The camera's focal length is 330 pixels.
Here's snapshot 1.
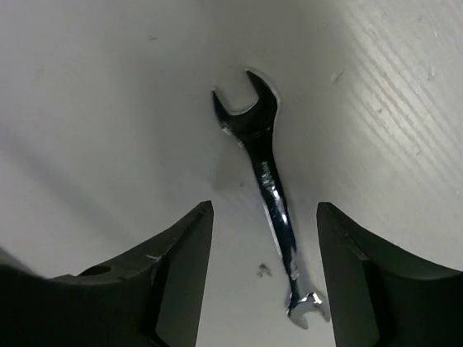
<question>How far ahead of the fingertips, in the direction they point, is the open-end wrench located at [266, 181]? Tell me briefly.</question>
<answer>About 0.013 meters, forward only.</answer>
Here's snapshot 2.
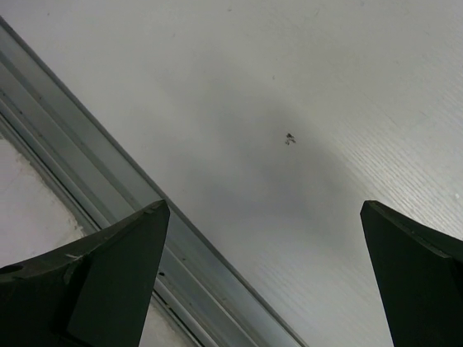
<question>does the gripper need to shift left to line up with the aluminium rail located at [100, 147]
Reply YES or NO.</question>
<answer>YES.</answer>
